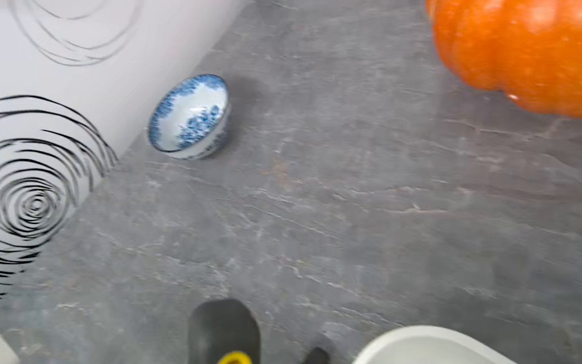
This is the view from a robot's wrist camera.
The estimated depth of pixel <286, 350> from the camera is 32 centimeters.
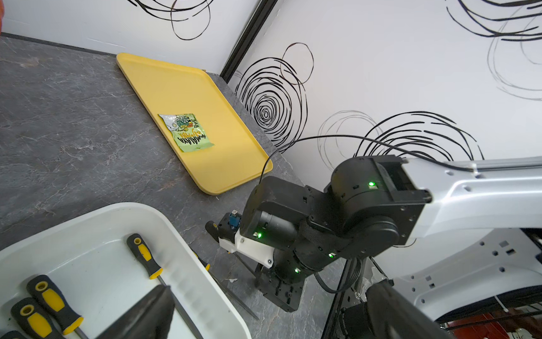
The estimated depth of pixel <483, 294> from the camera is 29 centimeters.
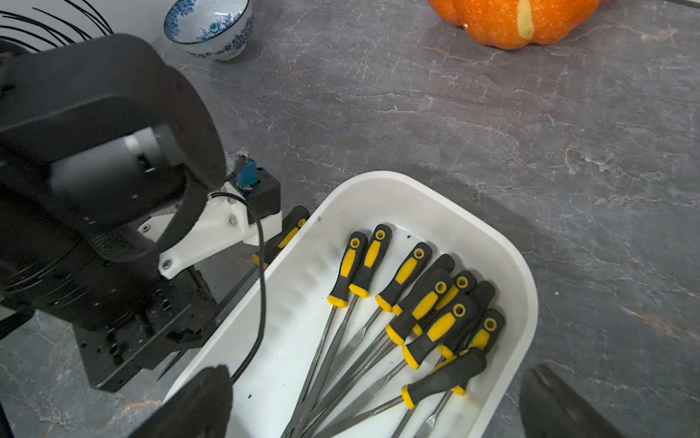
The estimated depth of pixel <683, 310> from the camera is 23 centimeters.
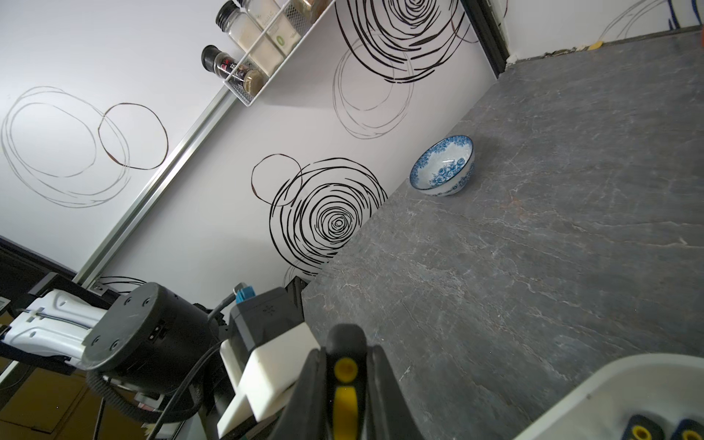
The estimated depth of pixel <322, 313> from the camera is 51 centimeters.
